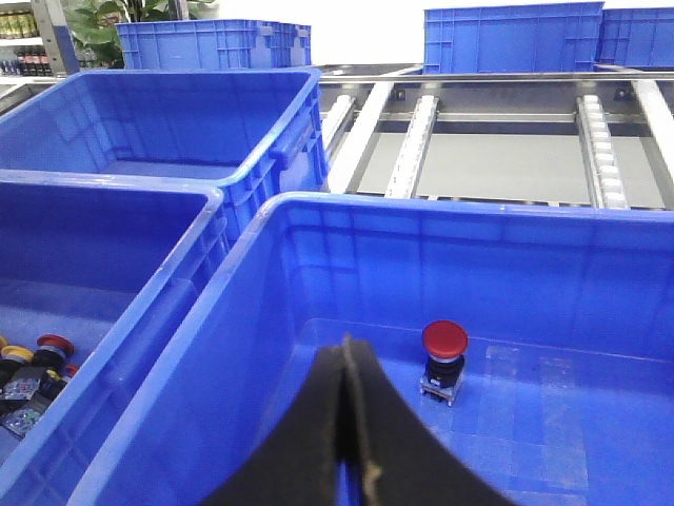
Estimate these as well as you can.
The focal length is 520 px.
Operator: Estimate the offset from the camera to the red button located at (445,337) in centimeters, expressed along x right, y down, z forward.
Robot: [9.6, 8.3, 44.4]
